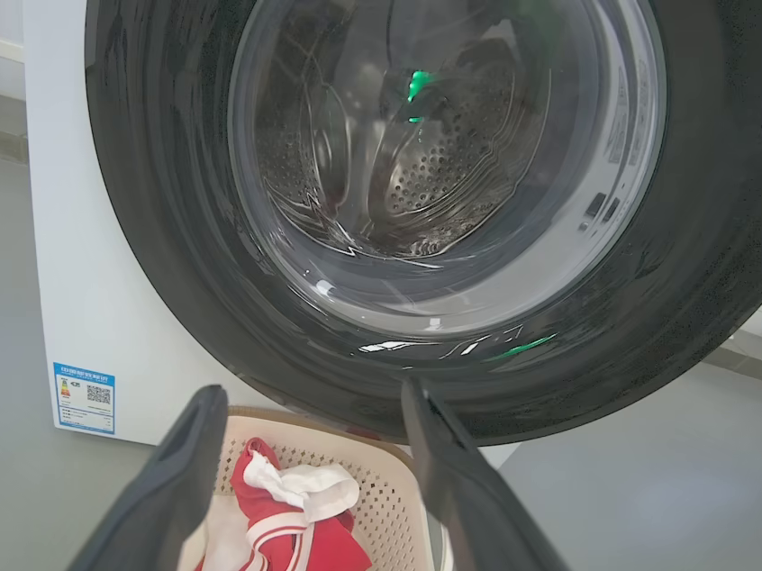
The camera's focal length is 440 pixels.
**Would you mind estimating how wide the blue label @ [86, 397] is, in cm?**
6.9 centimeters.

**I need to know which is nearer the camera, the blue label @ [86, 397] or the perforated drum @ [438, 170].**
The perforated drum.

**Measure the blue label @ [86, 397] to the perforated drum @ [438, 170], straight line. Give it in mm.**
448 millimeters.

